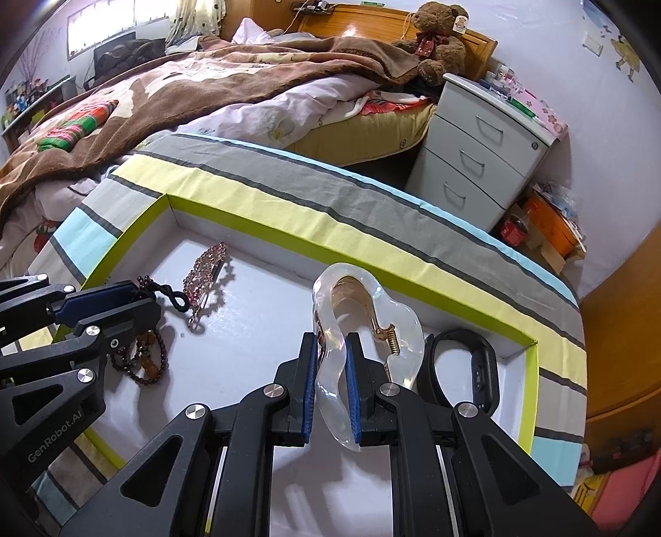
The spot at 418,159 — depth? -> 84.5 cm
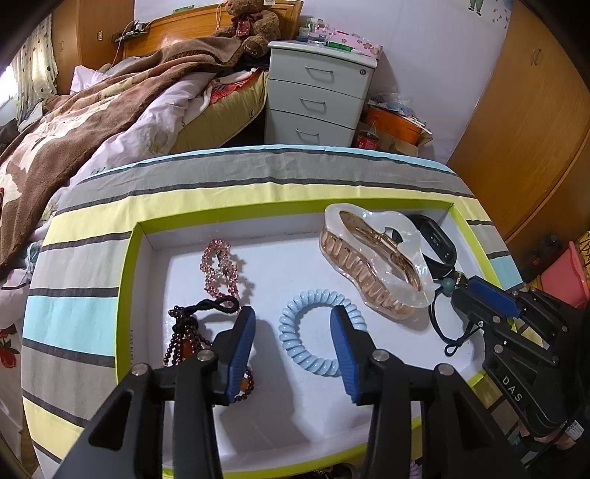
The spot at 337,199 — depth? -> 15.7 cm
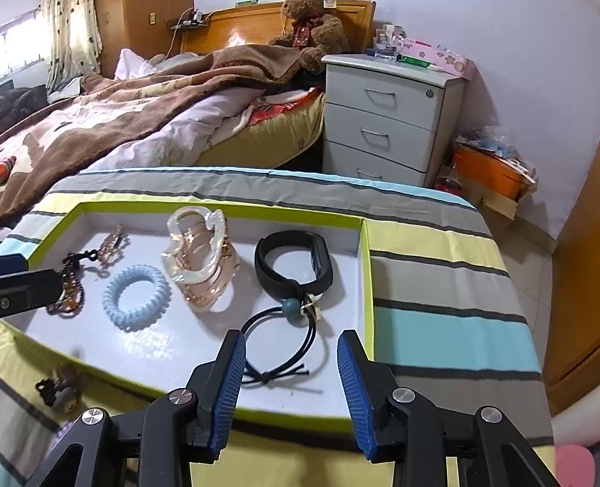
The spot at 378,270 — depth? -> 23.0 cm
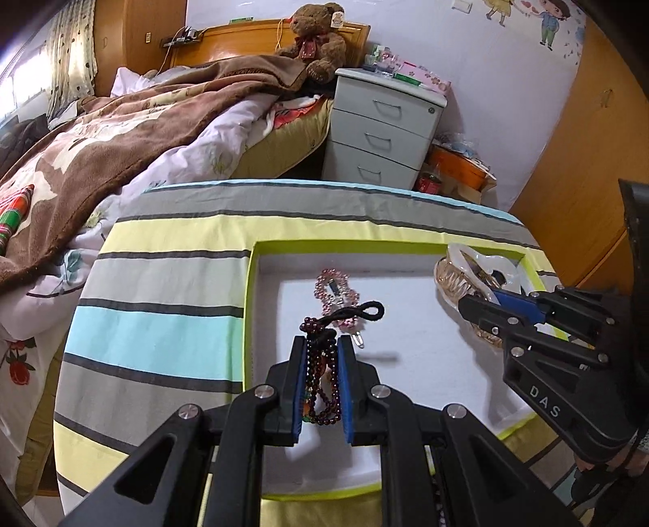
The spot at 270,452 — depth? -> 11.1 cm
